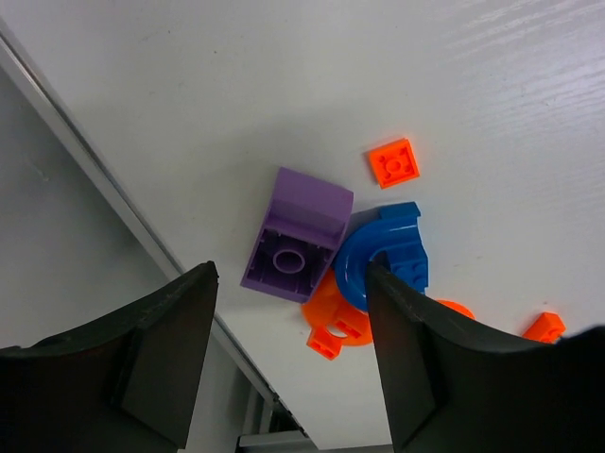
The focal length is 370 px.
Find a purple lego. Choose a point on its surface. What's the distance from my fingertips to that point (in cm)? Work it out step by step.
Where the fingertips would meet: at (289, 273), depth ~ 14.9 cm
Purple lego: at (305, 222), depth ~ 14.3 cm
Forward = object depth - fingertip depth = 14.3 - 14.9 = -0.6 cm
Right of the fingertips ~ 0.7 cm
Down from the fingertips ~ -2.0 cm
Straight-line distance = sqrt(forward**2 + right**2 + down**2) = sqrt((-0.6)**2 + 0.7**2 + (-2.0)**2) = 2.2 cm
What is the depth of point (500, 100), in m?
0.129
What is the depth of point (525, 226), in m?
0.160
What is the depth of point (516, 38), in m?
0.117
